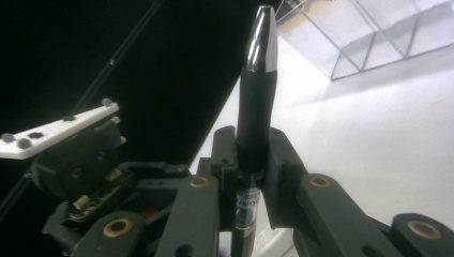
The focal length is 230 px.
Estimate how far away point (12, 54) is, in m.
1.003
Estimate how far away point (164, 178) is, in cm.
17.8
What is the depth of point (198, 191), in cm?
6.7
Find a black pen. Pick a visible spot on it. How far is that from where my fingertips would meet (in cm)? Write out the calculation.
Where the fingertips would meet: pixel (245, 142), depth ≈ 11.2 cm
Black pen: pixel (259, 72), depth ≈ 7.6 cm
Forward = object depth − fingertip depth = 7.6 − 11.2 = -3.6 cm
Right of the fingertips ≈ 0.2 cm
Down from the fingertips ≈ -2.5 cm
Straight-line distance = √(forward² + right² + down²) = √((-3.6)² + 0.2² + (-2.5)²) = 4.4 cm
